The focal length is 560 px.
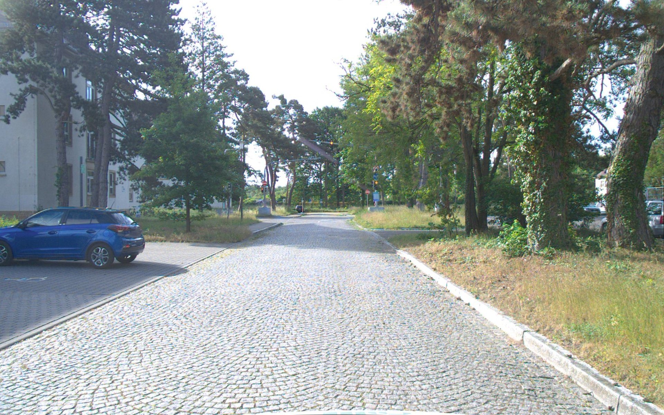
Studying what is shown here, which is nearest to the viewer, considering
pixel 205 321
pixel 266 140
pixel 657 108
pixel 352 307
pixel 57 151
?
pixel 205 321

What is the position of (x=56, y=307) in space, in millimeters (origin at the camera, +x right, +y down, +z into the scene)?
(-4592, 1610, 9119)

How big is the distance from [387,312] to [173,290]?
4581mm

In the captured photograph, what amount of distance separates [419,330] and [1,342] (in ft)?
16.9

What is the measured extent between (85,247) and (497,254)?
10034mm

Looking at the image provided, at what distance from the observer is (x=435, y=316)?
785cm

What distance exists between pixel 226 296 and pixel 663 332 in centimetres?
656

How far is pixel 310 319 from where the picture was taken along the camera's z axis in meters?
7.52

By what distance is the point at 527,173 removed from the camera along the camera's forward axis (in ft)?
39.0

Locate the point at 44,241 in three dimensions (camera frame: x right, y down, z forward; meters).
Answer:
(-7.36, 0.91, 14.03)

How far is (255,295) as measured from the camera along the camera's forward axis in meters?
9.57

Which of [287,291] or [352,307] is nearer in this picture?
[352,307]

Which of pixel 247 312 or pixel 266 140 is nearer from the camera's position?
pixel 247 312

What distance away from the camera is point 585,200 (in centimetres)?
2043

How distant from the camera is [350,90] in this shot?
24044mm

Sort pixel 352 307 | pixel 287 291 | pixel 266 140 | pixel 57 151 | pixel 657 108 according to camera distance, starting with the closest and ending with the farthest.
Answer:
pixel 352 307, pixel 287 291, pixel 657 108, pixel 57 151, pixel 266 140

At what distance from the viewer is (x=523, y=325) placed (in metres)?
6.82

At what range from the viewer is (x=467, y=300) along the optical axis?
9258 mm

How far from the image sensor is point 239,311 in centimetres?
820

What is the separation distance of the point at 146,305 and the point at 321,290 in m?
2.94

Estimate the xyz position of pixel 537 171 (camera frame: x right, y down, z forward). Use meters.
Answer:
(4.15, -0.65, 11.59)

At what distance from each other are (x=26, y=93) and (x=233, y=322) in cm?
3318

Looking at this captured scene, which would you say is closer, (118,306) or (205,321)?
(205,321)
